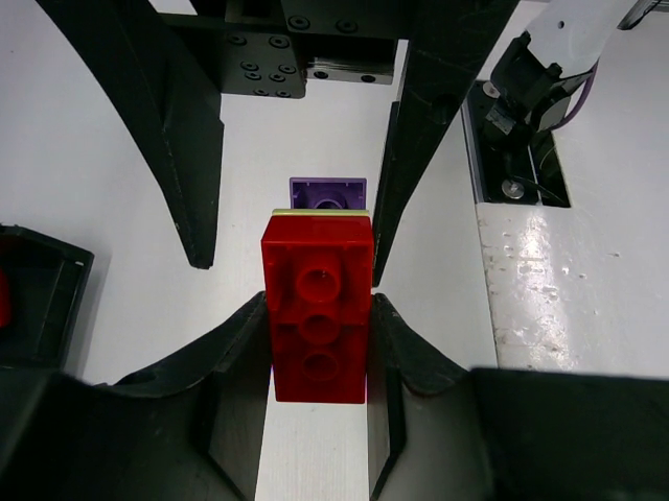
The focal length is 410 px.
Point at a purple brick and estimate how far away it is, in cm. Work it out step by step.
Pixel: (309, 192)
Opposite edges: (290, 192), (365, 194)
Span in pixels = sqrt((365 - 290)**2 + (194 - 192)**2) = 75 px
Real span ~ 3.1 cm
Depth = focal length * real span / span in pixels = 410 * 3.1 / 75 = 16.9 cm
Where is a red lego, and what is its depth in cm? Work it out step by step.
Pixel: (317, 256)
Opposite edges: (269, 308), (369, 308)
Span in pixels = 369 - 269 = 100 px
Real span ~ 3.0 cm
Depth = focal length * real span / span in pixels = 410 * 3.0 / 100 = 12.3 cm
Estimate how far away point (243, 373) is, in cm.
9.8
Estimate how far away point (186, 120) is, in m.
0.14
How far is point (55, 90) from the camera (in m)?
0.51
